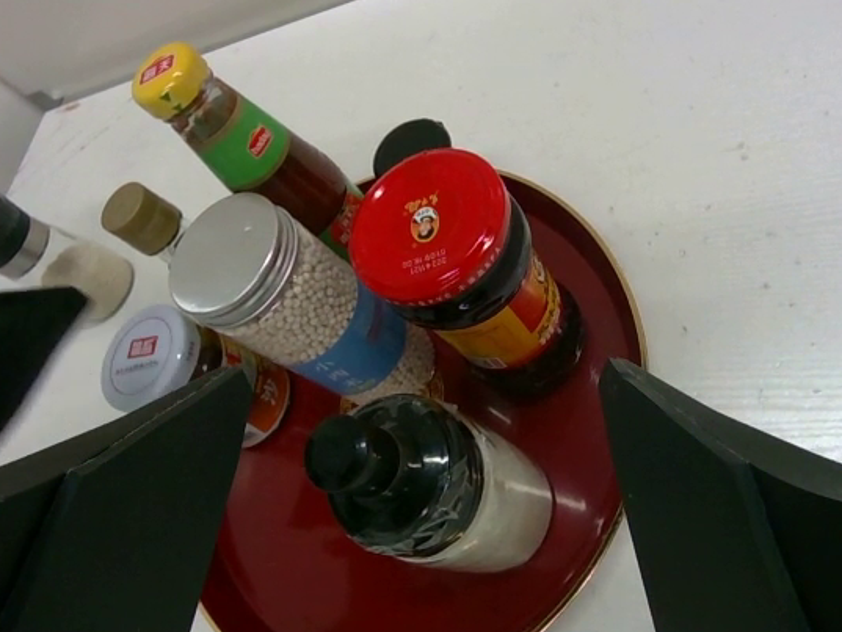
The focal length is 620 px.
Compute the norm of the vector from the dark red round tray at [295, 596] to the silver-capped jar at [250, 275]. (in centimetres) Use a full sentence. The dark red round tray at [295, 596] and the silver-capped jar at [250, 275] sit about 20.1 cm from each other.
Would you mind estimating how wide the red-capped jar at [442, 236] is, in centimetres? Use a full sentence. For the red-capped jar at [442, 236], the width is 5.7 cm.
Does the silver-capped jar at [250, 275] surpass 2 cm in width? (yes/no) Yes.
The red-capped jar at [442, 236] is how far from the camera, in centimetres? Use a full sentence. From the lens, the red-capped jar at [442, 236] is about 22.6 cm away.
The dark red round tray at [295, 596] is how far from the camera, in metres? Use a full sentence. From the viewpoint of this photo, the dark red round tray at [295, 596] is 0.339 m away.
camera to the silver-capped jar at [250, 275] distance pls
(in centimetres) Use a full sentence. The z-distance from the camera to the silver-capped jar at [250, 275] is 23.9 cm.
